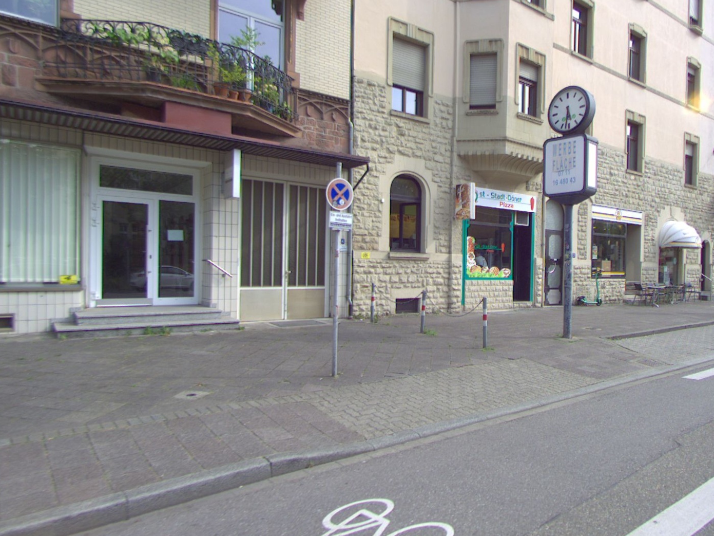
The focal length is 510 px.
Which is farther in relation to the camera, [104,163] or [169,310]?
[104,163]

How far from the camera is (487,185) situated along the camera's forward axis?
584 inches

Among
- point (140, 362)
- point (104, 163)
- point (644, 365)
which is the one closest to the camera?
point (140, 362)

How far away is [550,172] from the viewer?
34.8 ft

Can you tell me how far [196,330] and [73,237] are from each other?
2637 mm

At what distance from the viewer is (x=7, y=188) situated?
9.01 m

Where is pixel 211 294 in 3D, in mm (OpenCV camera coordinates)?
(-2940, 512, 10702)

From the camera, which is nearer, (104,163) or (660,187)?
(104,163)

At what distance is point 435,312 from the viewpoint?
44.7 feet

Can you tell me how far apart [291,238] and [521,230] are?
818 cm

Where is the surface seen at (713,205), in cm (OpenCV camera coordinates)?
(1714, -292, 2311)

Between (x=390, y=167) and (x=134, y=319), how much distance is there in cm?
685

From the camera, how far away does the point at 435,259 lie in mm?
13818

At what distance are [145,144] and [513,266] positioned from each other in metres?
10.6

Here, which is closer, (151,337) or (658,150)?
(151,337)

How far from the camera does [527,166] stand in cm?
1482

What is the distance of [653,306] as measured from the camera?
17.3 metres

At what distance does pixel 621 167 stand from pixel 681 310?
585cm

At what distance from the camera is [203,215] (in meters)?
11.2

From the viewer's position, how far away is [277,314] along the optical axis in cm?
1179

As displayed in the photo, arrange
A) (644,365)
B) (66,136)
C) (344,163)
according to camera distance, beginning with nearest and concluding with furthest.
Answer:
(644,365) → (66,136) → (344,163)

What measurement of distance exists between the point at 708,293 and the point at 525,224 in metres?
12.9

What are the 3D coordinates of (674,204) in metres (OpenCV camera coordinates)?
(13.83, -2.68, 21.07)
